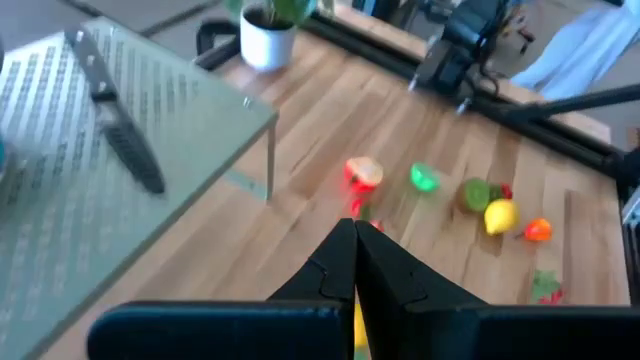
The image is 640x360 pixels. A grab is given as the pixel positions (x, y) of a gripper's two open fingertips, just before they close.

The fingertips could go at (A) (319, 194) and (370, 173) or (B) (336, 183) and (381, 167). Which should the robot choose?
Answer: B

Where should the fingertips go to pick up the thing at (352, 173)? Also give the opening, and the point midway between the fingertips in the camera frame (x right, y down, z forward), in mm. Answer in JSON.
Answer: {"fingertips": [[337, 167], [384, 189]], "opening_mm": 75, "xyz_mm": [56, -6, 469]}

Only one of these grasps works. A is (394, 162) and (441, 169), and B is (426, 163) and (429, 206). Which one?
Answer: B

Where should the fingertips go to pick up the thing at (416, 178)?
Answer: [[396, 179], [445, 186]]

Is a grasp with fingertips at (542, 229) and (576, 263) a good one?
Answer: No

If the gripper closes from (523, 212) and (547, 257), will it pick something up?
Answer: Yes

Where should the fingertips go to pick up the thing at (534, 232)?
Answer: [[519, 221], [547, 249]]

